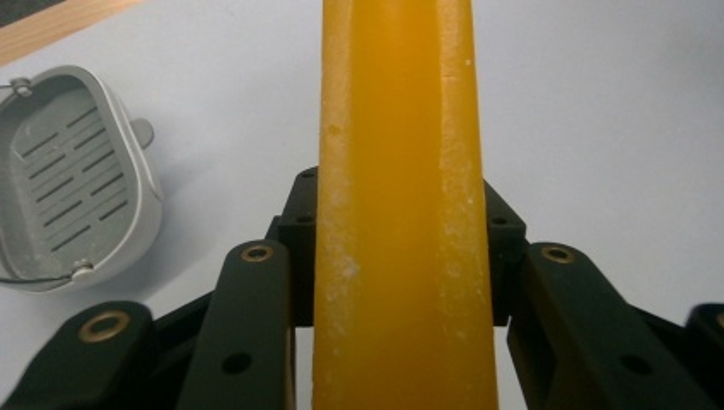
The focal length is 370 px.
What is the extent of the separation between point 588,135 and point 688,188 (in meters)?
0.078

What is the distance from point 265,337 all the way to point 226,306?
1.1cm

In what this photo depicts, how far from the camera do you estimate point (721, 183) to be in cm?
26.7

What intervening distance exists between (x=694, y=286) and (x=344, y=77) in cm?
28.3

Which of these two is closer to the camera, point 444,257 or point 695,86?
point 444,257

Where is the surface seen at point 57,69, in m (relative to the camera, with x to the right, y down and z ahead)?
(-0.175, -0.078, 0.211)

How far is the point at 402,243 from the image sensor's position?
0.072 metres

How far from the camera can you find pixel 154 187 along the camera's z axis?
0.196m

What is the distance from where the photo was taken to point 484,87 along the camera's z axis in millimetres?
284

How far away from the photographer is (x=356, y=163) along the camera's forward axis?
7.5cm

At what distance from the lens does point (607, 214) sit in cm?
25.3

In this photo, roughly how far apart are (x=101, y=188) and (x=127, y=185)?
2.8cm

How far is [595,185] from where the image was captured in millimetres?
260

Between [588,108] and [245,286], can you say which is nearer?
[245,286]

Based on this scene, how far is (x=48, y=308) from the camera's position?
0.213 metres

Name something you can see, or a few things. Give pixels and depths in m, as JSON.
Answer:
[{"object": "grey slotted soap dish", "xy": [69, 171], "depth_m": 0.208}, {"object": "bar", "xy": [402, 128], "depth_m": 0.076}]

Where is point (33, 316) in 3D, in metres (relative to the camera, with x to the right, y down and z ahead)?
(-0.189, 0.064, 0.211)

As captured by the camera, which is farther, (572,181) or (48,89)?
(572,181)
